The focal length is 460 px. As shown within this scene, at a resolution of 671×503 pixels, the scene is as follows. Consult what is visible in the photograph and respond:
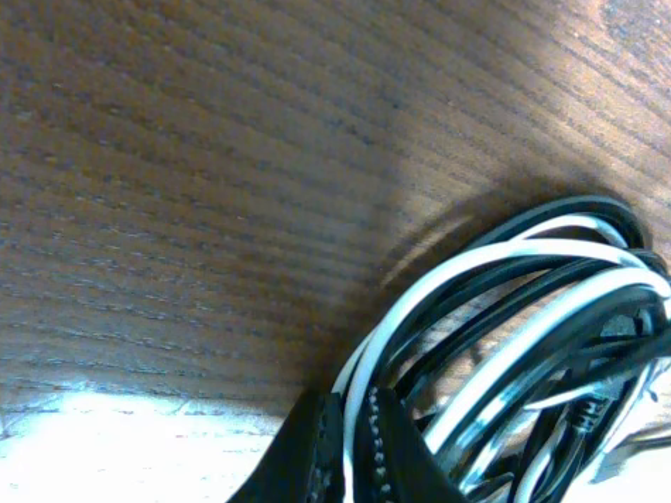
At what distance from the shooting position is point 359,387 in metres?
0.090

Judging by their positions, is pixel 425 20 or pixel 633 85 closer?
pixel 425 20

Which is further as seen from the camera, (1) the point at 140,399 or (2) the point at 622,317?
(2) the point at 622,317

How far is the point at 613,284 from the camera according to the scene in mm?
106

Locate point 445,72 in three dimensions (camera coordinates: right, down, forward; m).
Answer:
(0.018, -0.030, 0.075)

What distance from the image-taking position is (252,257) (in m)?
0.076

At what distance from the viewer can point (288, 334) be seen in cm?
8.6

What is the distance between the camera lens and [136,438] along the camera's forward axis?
8.3 centimetres

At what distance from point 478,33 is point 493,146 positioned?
21 millimetres

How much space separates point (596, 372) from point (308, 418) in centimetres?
8.3

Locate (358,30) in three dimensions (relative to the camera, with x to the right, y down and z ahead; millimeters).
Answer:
(3, -32, 67)

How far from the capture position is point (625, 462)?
0.184 metres

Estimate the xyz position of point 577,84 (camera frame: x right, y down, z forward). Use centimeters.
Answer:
(4.7, -3.3, 8.8)

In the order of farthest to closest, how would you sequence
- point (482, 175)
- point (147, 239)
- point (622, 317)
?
point (622, 317)
point (482, 175)
point (147, 239)

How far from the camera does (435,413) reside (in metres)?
0.109

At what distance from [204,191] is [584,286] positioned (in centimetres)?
8.7

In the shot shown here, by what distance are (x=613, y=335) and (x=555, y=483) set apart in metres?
0.046

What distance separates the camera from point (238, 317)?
0.080m

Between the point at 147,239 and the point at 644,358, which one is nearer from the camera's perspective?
the point at 147,239

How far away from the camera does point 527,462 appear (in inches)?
4.83

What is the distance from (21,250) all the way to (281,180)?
0.121 ft

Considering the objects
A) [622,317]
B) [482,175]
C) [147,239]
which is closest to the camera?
[147,239]
